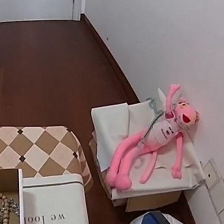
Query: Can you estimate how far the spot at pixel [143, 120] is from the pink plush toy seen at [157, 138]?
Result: 147 millimetres.
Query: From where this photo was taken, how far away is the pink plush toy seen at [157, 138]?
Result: 971 millimetres.
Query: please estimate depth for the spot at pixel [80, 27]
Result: 2394 millimetres.
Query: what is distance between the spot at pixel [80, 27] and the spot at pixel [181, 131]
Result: 1757 millimetres.
